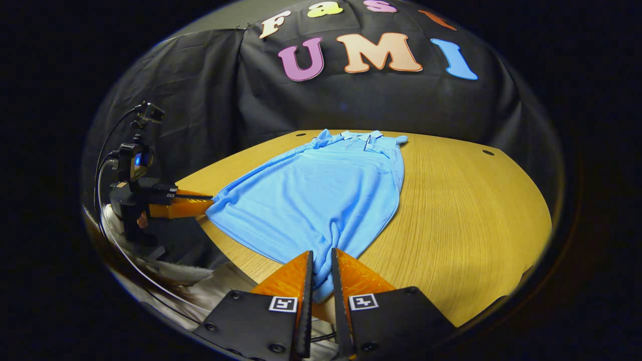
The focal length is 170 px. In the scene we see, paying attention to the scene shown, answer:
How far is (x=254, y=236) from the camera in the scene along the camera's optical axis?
0.190 m

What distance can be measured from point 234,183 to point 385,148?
1.279 feet

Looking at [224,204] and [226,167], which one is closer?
[224,204]

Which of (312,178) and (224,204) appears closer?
(224,204)

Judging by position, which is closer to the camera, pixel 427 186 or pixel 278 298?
pixel 278 298

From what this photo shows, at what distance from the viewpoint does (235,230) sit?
200 millimetres

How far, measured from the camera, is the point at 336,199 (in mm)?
240

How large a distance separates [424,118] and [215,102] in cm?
108.2

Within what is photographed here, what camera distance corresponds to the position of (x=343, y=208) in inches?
8.55

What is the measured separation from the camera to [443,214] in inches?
6.93

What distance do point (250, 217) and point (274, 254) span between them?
0.267 feet

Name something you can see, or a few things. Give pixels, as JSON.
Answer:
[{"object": "wooden table", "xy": [461, 210]}]

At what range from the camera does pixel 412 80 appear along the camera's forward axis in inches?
18.10

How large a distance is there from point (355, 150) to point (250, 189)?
11.65 inches

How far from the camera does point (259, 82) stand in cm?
74.3

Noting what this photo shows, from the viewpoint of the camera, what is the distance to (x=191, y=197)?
21.0cm

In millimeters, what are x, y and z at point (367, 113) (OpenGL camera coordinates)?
(221, 387, -661)

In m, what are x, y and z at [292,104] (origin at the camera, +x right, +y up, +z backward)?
(-0.162, 0.520, -0.784)
